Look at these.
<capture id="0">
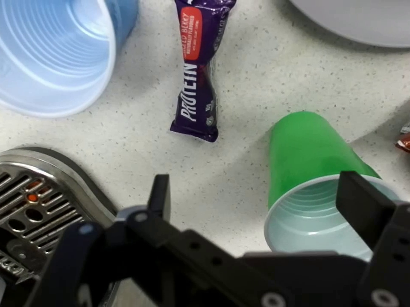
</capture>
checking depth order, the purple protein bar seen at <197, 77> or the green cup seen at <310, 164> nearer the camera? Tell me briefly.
The green cup is in front.
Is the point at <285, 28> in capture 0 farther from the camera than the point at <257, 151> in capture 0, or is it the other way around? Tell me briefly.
That's the point at <257, 151> in capture 0.
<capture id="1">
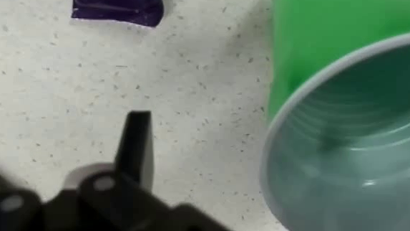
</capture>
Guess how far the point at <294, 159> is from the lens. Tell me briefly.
Its depth is about 0.19 meters.
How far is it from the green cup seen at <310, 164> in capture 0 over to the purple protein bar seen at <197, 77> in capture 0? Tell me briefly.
My estimate is 0.11 meters.
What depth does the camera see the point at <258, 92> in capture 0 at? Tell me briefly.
That's 0.29 meters.
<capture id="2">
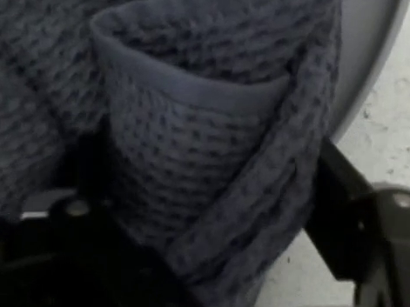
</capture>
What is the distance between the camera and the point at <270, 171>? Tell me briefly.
Maybe 0.15 meters.
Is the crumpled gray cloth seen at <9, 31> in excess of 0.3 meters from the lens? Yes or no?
no
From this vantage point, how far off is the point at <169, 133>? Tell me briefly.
The point at <169, 133> sits about 0.14 meters away.
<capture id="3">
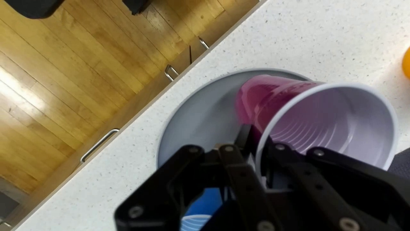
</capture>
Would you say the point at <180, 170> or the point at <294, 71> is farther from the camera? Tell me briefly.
I think the point at <294, 71>.
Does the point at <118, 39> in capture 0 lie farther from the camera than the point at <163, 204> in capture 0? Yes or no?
yes
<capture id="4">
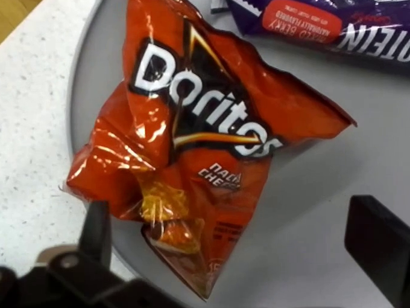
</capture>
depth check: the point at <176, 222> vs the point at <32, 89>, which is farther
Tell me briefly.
It would be the point at <32, 89>.
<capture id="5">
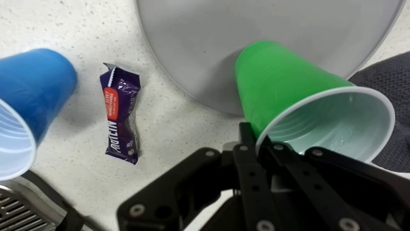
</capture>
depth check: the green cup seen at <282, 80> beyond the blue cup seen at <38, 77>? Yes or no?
no
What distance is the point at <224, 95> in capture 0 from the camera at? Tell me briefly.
Maybe 0.29 meters.
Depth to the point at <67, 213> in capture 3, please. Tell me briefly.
I'd say 0.35 meters.
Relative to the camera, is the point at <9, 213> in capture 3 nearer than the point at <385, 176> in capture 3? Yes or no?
no
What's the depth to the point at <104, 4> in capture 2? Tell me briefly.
Roughly 0.15 meters from the viewpoint.
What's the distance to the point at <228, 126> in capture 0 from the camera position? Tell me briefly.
I'd estimate 0.31 meters.
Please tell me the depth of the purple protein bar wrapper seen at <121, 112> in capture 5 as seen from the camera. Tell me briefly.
It's 0.26 meters away.
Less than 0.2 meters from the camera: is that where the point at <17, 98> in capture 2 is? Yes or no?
yes
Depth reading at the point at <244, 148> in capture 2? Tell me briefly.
It's about 0.15 meters away.
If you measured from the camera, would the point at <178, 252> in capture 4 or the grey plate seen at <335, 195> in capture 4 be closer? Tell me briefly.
The point at <178, 252> in capture 4.
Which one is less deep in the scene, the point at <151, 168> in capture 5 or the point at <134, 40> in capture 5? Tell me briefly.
The point at <134, 40> in capture 5 is the nearer one.
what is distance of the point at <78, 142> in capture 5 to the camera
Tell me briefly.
Roughly 0.32 meters from the viewpoint.
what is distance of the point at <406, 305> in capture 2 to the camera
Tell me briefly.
The camera is 0.09 meters from the point at <406, 305> in capture 2.
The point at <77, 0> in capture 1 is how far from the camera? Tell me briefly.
The camera is 0.24 meters from the point at <77, 0> in capture 1.
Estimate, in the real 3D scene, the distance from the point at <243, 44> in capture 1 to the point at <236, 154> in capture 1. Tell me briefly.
Approximately 0.08 meters.
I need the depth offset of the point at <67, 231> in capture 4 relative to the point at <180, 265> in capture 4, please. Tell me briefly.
About 0.06 meters.
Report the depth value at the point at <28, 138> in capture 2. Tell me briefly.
I'd say 0.15 meters.
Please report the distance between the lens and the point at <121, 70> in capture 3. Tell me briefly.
1.11 meters, roughly.
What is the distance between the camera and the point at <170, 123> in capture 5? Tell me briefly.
Roughly 0.31 meters.
